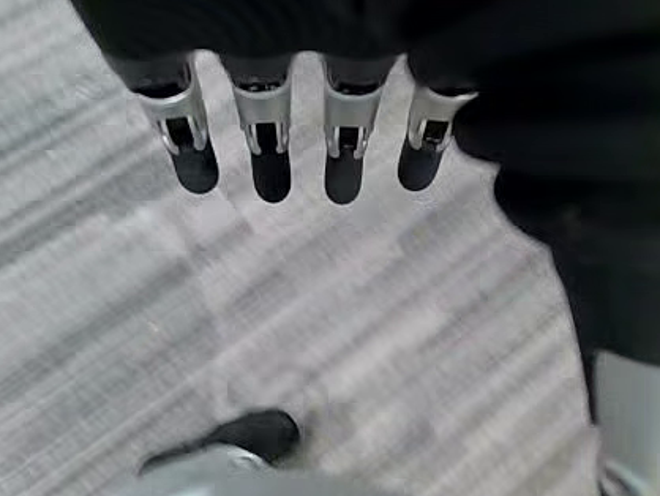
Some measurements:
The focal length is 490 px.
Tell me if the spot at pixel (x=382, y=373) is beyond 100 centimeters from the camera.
No
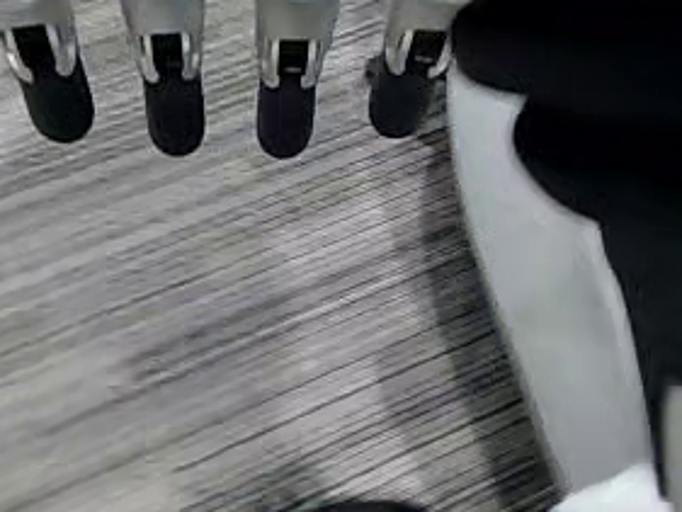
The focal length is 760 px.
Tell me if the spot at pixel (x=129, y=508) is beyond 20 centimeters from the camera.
Yes
